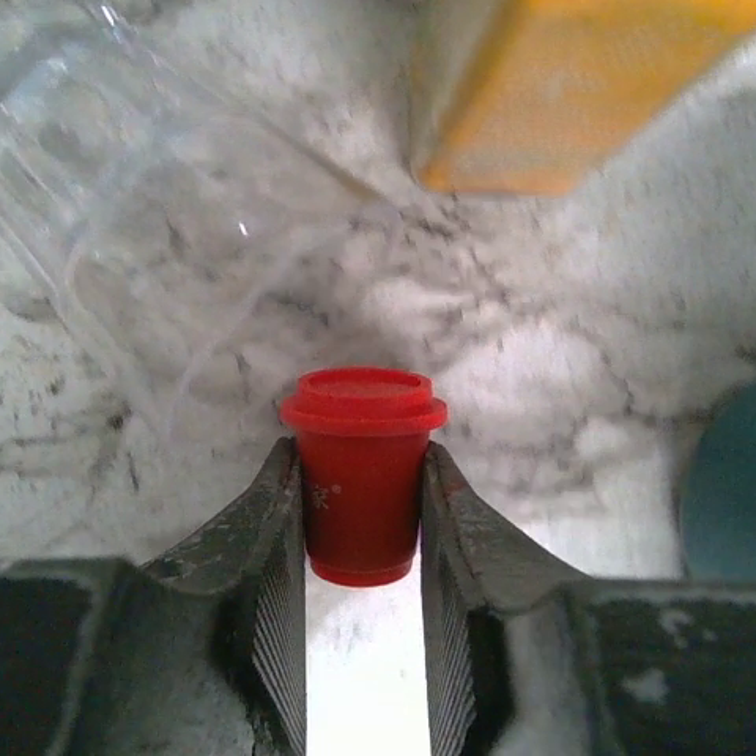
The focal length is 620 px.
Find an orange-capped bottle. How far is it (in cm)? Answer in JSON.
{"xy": [581, 81], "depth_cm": 9.9}
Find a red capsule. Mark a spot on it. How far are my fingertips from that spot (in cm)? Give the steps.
Where the fingertips would meet: pixel (351, 454), depth: about 15.0 cm
Red capsule: pixel (363, 489), depth: about 12.2 cm
Ahead = object depth - fingertip depth = 12.2 - 15.0 = -2.8 cm
Right of the fingertips: about 0.3 cm
Down from the fingertips: about 0.4 cm
Total distance = sqrt(ahead^2 + right^2 + down^2) = sqrt((-2.8)^2 + 0.3^2 + 0.4^2) = 2.8 cm
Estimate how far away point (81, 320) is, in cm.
14.9
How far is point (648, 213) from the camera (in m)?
0.164
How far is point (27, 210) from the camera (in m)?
0.148
